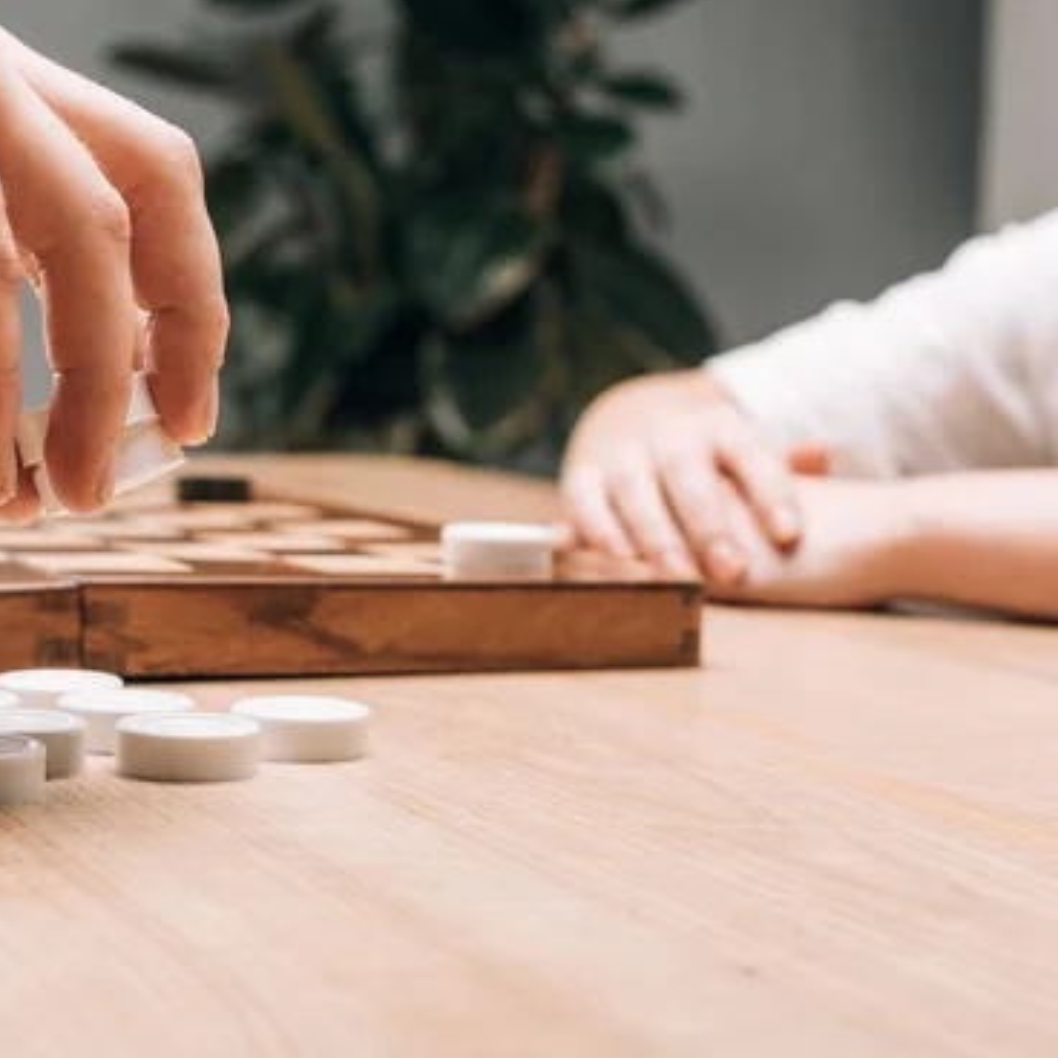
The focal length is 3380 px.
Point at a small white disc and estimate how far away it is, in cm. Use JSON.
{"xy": [130, 449], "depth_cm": 75.1}
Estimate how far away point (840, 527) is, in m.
0.989
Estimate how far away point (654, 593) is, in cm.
85.4
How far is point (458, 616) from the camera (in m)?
0.838
